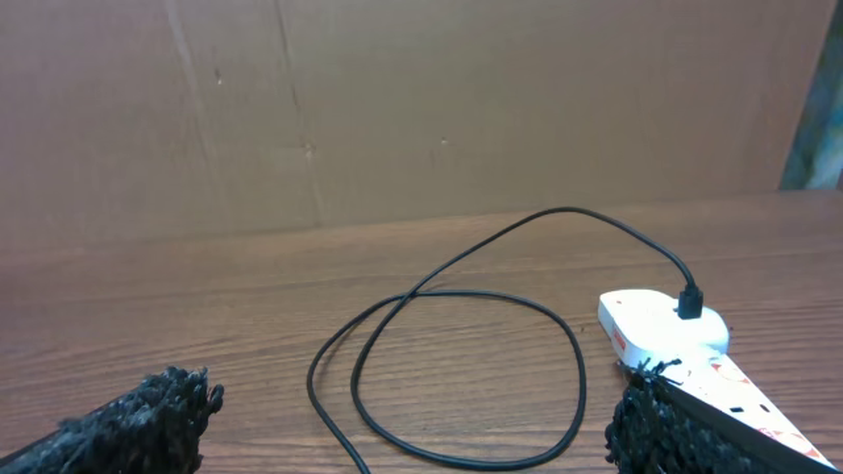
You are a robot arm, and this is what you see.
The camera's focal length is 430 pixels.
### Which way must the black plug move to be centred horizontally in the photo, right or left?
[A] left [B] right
A

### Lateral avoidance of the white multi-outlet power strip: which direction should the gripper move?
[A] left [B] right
A

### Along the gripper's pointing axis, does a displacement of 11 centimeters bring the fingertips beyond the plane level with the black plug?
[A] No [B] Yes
A

